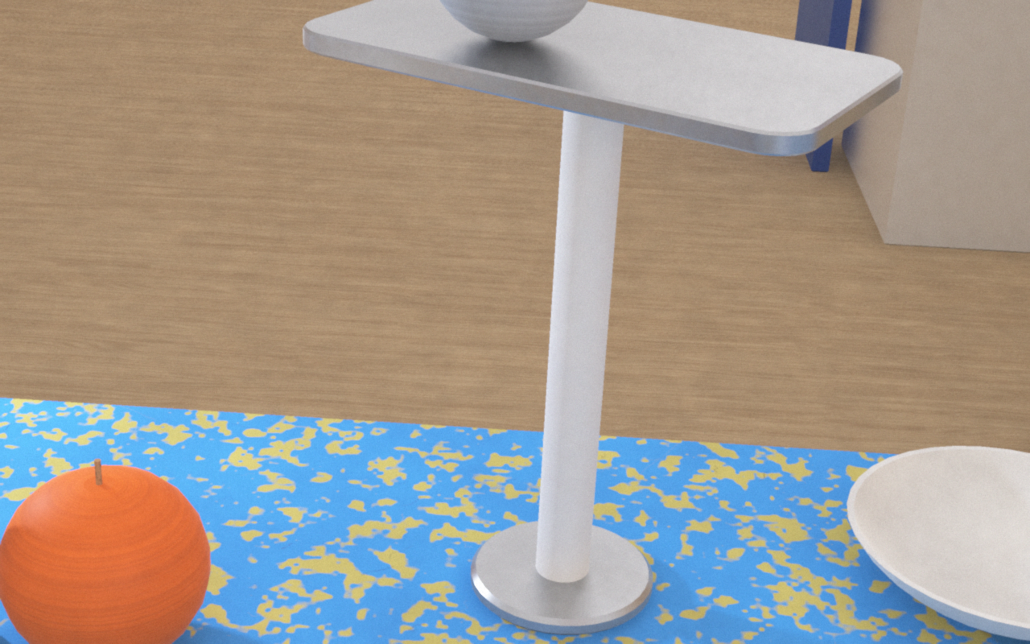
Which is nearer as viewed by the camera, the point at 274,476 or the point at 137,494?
the point at 137,494

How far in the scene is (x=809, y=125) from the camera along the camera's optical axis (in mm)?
498

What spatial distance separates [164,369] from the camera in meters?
2.381

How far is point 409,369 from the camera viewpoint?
2.418 m

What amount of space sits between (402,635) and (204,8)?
390.4 cm

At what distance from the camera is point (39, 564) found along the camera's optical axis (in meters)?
0.569

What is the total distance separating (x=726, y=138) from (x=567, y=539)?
0.715ft

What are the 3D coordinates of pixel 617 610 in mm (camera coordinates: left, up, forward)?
(-42, -118, 643)

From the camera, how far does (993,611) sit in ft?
2.171

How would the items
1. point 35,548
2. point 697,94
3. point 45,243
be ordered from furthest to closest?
point 45,243
point 35,548
point 697,94

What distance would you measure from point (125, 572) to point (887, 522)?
33.8cm

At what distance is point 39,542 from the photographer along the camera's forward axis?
0.572 meters

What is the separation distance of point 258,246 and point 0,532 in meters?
2.166

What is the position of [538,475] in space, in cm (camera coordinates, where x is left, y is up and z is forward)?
(-1.1, -7.3, 75.3)

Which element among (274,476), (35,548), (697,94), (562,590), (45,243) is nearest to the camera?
(697,94)

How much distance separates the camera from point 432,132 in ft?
11.329

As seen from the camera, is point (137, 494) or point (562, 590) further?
point (562, 590)

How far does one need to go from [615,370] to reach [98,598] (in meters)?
1.906

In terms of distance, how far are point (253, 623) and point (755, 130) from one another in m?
0.295

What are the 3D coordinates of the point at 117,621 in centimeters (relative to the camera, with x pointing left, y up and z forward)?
(14.5, -10.9, 57.2)

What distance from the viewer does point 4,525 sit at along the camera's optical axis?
69.3 centimetres

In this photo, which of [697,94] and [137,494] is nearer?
[697,94]

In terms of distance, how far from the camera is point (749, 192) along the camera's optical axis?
3200 millimetres
